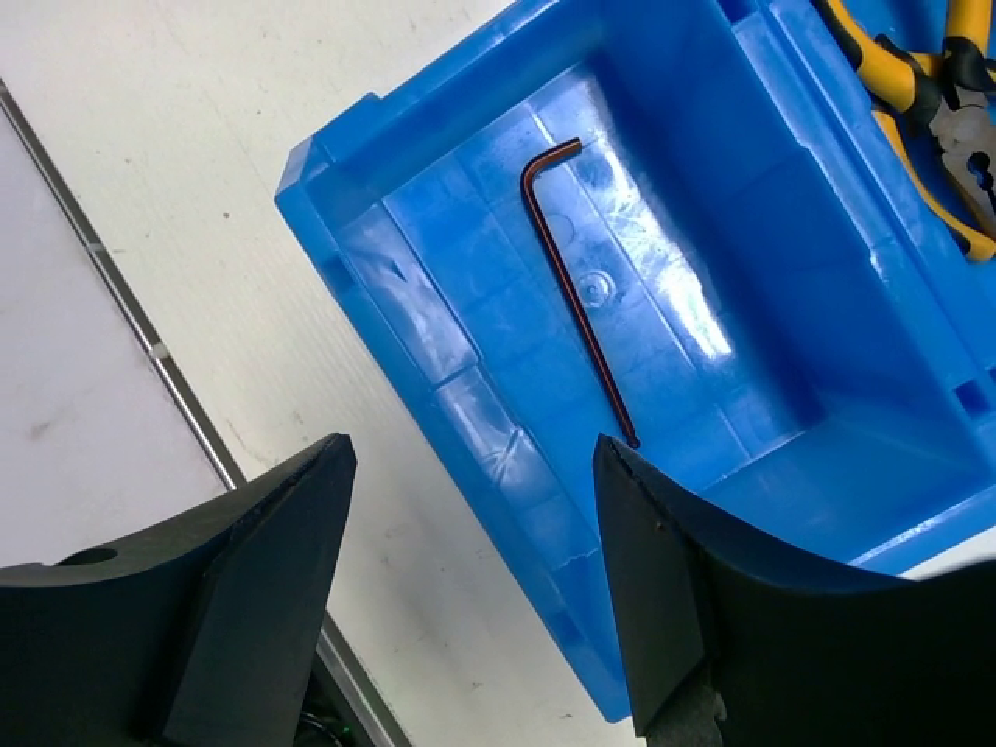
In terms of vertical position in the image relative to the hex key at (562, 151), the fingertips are further down.
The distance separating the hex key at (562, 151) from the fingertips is 18 cm.
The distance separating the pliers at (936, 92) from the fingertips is 24 cm.
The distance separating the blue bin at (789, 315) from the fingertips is 18 cm.
